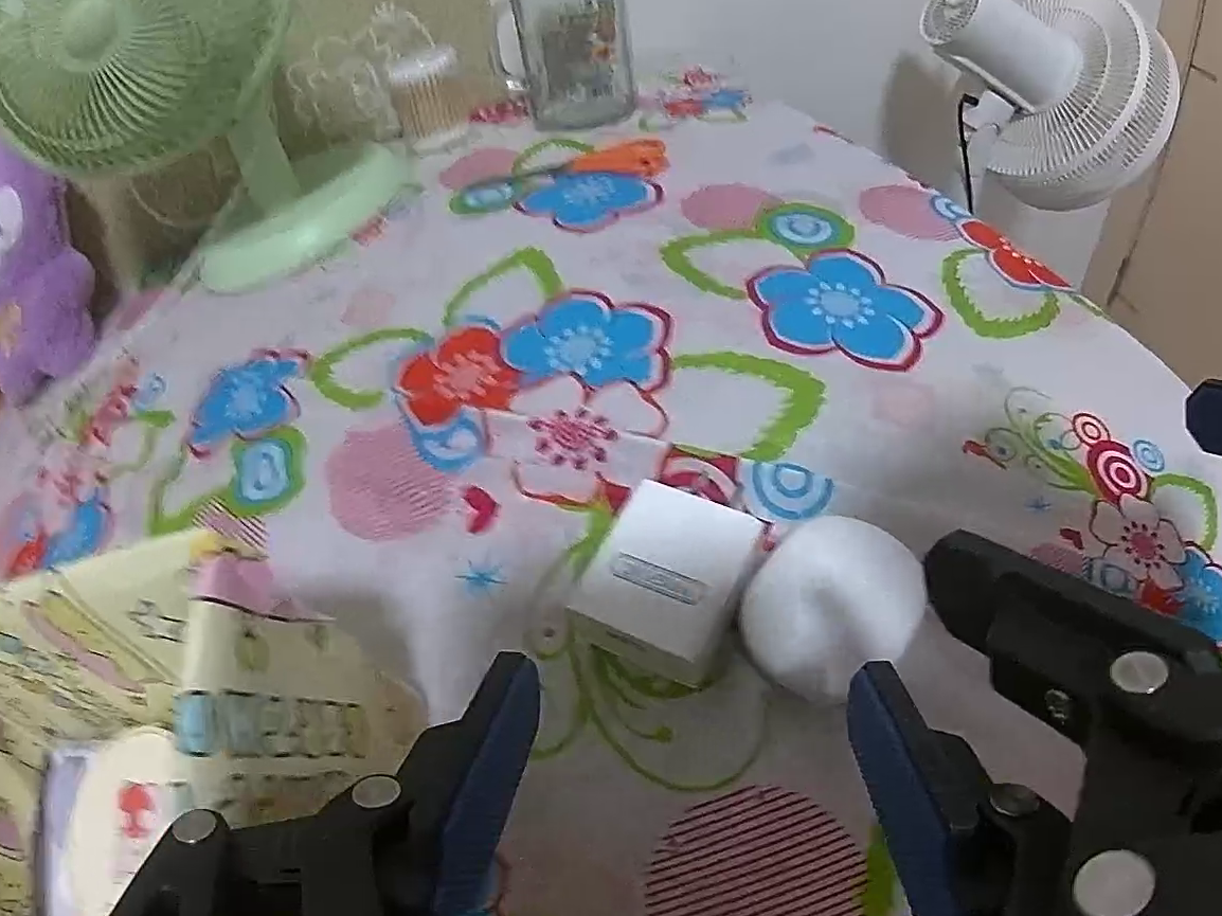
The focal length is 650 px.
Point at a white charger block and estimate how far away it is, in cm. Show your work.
Location: (660, 588)
Endpoints: (599, 553), (733, 608)
Apparent span = sqrt((733 - 599)^2 + (608 - 553)^2) = 145 px
Actual span ≈ 3.9 cm
Depth = focal length * actual span / apparent span = 650 * 3.9 / 145 = 17.5 cm
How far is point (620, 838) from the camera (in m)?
0.153
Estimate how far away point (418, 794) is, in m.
0.074
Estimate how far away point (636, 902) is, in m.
0.143
